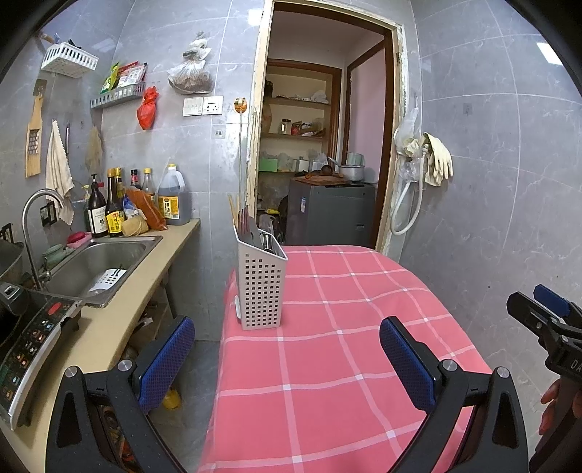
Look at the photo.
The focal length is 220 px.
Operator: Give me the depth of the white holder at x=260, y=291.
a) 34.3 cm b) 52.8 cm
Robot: a
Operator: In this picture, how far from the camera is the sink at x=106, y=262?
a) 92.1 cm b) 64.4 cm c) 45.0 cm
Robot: b
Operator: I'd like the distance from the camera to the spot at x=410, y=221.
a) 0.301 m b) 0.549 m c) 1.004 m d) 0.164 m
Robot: c
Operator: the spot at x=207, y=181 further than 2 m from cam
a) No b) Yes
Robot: a
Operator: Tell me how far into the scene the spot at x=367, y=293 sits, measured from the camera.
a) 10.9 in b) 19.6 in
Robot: b
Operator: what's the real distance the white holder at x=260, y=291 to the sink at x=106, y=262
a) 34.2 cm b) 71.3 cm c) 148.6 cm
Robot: b
